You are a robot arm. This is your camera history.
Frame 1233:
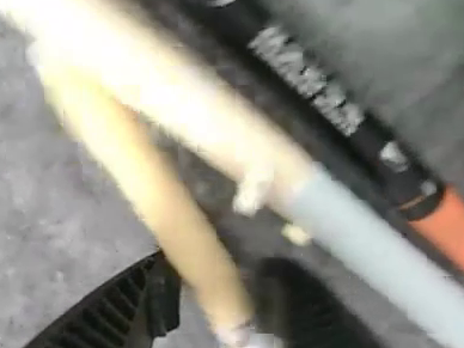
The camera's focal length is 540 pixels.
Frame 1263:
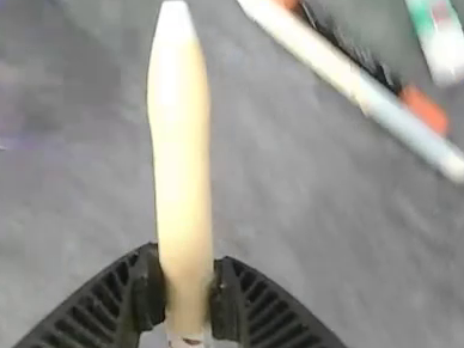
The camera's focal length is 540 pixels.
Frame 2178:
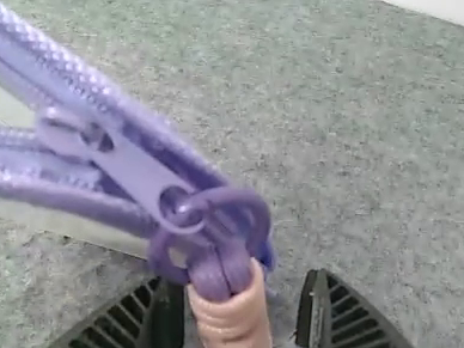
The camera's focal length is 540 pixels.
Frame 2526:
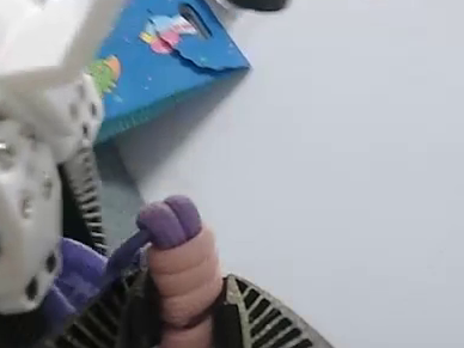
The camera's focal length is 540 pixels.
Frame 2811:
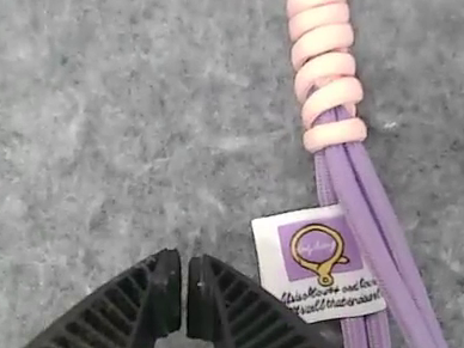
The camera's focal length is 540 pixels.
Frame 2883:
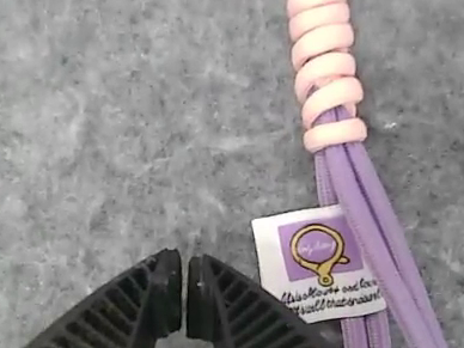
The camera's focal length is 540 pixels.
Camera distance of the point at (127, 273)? ~11.4 cm
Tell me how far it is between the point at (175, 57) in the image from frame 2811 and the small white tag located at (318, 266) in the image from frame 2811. ~6.5 cm
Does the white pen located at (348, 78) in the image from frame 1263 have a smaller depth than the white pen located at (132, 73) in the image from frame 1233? no
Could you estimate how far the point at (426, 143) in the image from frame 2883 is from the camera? ~14.9 cm
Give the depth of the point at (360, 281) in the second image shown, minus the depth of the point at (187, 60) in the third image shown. -10.9 cm
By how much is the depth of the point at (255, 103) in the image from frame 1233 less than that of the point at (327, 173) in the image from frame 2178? 21.9 cm
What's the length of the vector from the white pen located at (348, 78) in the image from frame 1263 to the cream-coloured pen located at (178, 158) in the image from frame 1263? ~18.5 cm
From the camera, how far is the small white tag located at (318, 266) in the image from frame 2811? ~13.6 cm
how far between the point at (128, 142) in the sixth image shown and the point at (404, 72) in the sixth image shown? ~7.8 cm
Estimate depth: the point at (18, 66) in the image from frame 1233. ~10.3 cm
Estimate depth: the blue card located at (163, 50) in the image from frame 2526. ~64.7 cm
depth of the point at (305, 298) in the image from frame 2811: ~13.5 cm
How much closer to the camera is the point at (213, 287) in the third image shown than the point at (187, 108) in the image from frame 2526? 58.1 cm
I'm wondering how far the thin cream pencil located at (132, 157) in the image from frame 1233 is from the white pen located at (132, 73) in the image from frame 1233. ~1.8 cm
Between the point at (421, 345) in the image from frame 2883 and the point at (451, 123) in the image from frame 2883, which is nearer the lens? the point at (421, 345) in the image from frame 2883
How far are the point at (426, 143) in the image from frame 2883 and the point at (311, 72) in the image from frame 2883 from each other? ~3.9 cm
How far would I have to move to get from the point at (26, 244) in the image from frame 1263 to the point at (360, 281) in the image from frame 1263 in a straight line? ~17.1 cm
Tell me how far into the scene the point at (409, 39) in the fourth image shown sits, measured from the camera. ~54.3 cm
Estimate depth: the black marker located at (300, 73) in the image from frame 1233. ~9.5 cm
